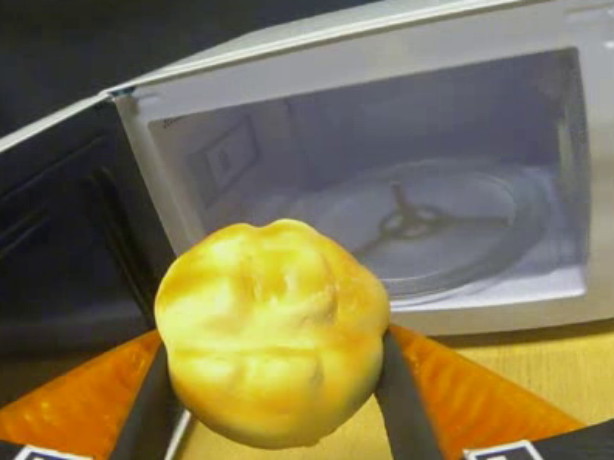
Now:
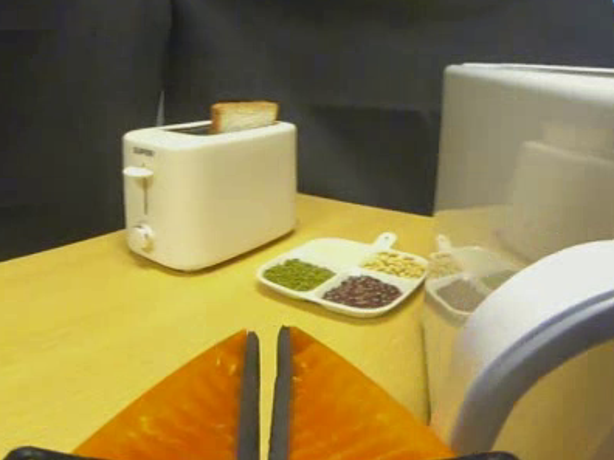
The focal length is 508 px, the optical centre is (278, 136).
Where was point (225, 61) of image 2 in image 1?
[19, 101]
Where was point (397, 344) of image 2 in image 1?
hidden
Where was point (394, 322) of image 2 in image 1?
hidden
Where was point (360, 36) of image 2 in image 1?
[120, 39]
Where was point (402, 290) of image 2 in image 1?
hidden
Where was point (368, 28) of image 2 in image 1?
[124, 29]
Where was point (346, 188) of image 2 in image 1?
hidden
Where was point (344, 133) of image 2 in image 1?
hidden
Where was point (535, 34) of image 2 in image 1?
out of view
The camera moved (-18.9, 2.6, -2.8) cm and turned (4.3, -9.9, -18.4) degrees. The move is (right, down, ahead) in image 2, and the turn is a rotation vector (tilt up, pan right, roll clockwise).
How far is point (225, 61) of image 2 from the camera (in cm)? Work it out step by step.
Match in image 1: (19, 101)
Lens distortion: too large to triangulate
Depth by eye ≈ 96.6 cm
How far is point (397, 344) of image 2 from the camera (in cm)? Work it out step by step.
Match in image 1: hidden, so can't triangulate
Depth by eye ≈ 36.5 cm
